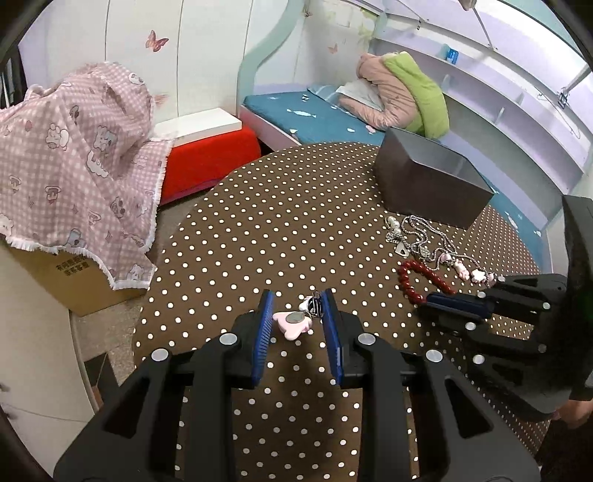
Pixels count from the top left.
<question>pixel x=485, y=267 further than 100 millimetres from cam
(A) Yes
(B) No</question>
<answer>(A)</answer>
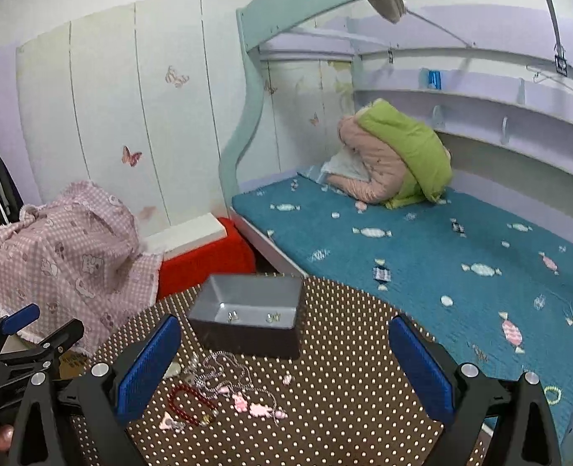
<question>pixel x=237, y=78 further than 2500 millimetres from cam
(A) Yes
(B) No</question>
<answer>(B)</answer>
